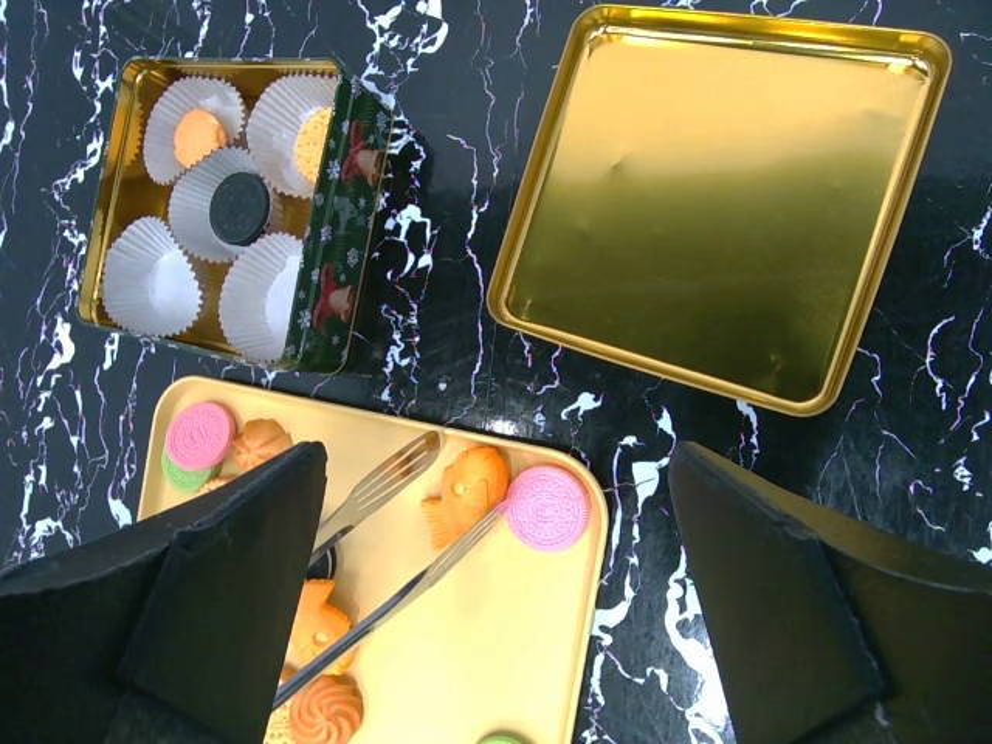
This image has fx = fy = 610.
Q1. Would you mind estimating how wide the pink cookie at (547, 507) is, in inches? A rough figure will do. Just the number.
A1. 2

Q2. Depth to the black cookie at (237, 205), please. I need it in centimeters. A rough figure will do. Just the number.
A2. 38

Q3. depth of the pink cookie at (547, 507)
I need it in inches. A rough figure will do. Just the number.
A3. 12

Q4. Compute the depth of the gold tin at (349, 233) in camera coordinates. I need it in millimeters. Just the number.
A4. 344

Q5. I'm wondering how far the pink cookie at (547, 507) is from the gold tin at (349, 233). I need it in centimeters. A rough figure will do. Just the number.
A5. 19

